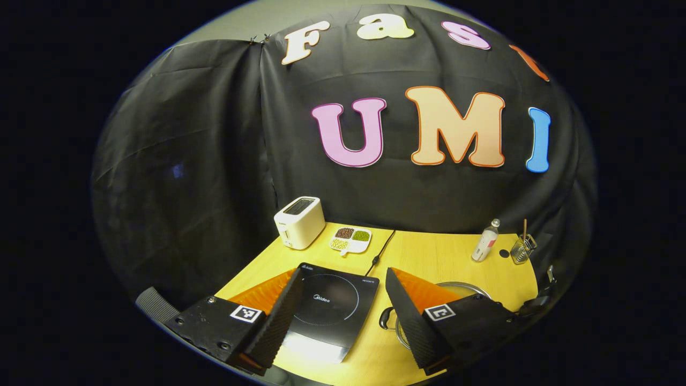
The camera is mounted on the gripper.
Which is nearer to us in this shot, the spot at (x=374, y=131) or the spot at (x=422, y=130)?
the spot at (x=422, y=130)
what depth is the spot at (x=256, y=104) at
68 cm
How far off is the spot at (x=299, y=163) from the spot at (x=222, y=243)?
56 cm
